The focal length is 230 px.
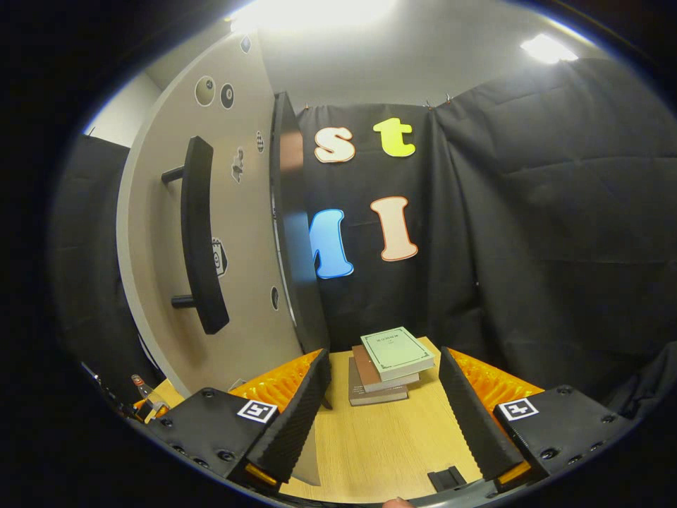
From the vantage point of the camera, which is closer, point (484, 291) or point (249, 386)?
point (249, 386)

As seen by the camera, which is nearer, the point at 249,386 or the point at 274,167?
the point at 249,386

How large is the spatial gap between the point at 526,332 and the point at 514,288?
0.198 m

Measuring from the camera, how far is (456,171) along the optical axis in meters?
0.815

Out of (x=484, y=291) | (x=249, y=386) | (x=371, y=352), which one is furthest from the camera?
(x=484, y=291)

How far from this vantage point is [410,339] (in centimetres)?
60.5

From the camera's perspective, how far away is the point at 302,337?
417mm

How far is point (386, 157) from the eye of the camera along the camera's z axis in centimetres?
90.4

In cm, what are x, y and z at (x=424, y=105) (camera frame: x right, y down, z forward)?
(42.0, -95.5, 93.1)

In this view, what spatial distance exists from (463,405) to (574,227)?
2.290 ft

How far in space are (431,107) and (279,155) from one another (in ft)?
3.406

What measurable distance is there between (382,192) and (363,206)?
10.9cm

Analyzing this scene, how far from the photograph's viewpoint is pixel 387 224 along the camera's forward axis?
2.909 feet

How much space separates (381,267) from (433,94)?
1182mm

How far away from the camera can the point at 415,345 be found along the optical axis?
0.560m

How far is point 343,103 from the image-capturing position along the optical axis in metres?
0.934

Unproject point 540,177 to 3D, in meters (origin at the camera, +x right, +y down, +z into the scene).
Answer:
(0.616, -0.290, 0.453)

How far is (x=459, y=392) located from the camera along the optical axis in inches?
3.21

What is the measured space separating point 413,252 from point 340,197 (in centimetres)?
39.6

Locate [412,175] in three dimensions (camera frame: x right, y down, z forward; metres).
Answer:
(0.310, -0.398, 0.896)

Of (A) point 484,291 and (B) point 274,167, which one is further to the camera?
(A) point 484,291

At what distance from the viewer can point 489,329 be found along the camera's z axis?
70.4cm

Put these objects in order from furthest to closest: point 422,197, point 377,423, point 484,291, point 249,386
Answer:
point 422,197 → point 484,291 → point 377,423 → point 249,386
